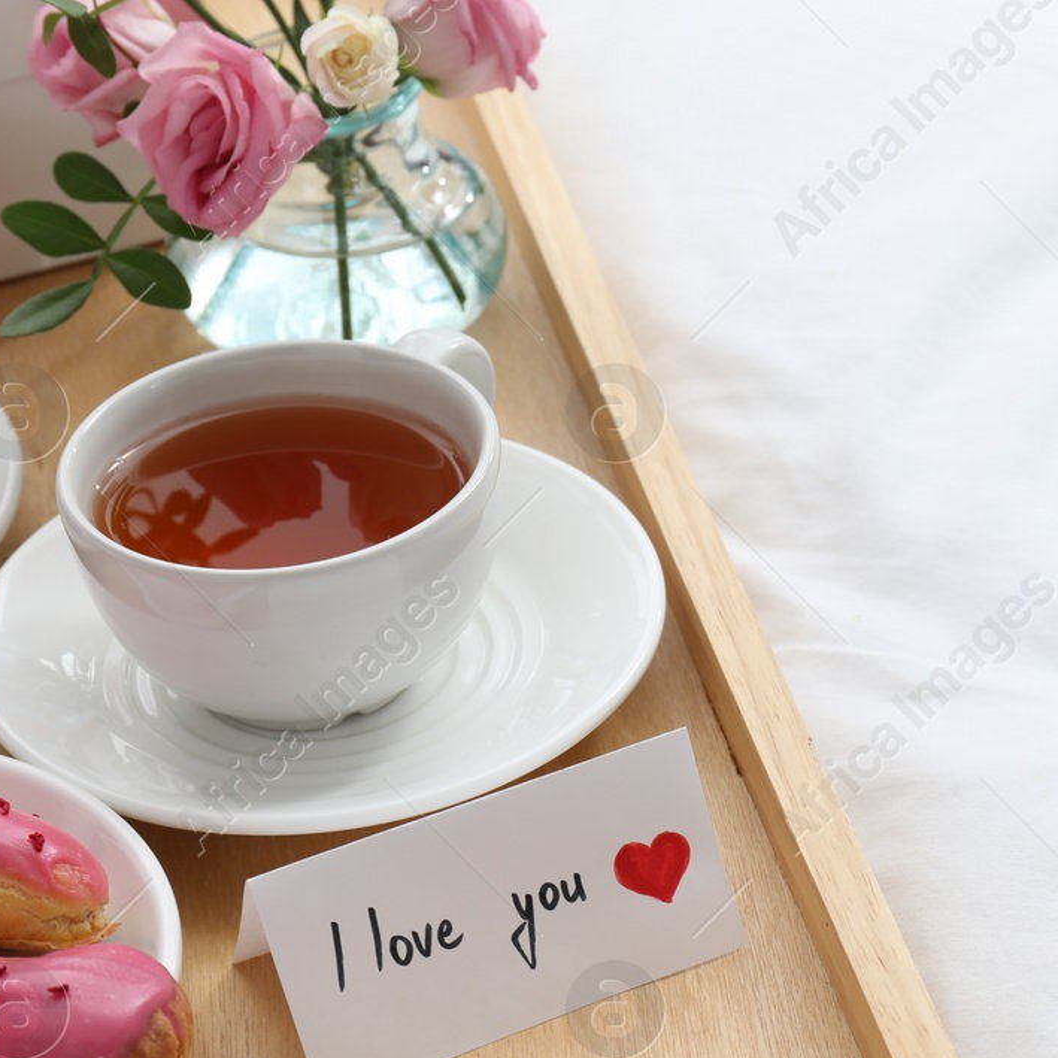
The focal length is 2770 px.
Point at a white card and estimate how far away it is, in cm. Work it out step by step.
Pixel: (493, 912)
Endpoints: (288, 990), (712, 831)
Span in the image = sqrt((712 - 288)^2 + (990 - 831)^2) = 453 px
Physical span: about 9.1 cm
Depth = focal length * physical span / span in the image = 2770 * 9.1 / 453 = 55.6 cm
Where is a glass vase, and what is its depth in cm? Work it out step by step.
Pixel: (357, 242)
Endpoints: (187, 311), (491, 190)
Span in the image = sqrt((491 - 187)^2 + (311 - 190)^2) = 327 px
Physical span: about 8.3 cm
Depth = focal length * physical span / span in the image = 2770 * 8.3 / 327 = 70.3 cm
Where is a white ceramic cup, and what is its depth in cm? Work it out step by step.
Pixel: (297, 605)
Endpoints: (121, 643), (493, 418)
Span in the image = sqrt((493 - 121)^2 + (643 - 418)^2) = 435 px
Physical span: about 8.8 cm
Depth = focal length * physical span / span in the image = 2770 * 8.8 / 435 = 56.0 cm
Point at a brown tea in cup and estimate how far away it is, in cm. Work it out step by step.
Pixel: (278, 485)
Endpoints: (102, 505), (464, 466)
Span in the image = sqrt((464 - 102)^2 + (505 - 466)^2) = 364 px
Physical span: about 7.6 cm
Depth = focal length * physical span / span in the image = 2770 * 7.6 / 364 = 57.8 cm
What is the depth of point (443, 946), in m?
0.557
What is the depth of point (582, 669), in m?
0.605
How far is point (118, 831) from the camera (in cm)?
55.2
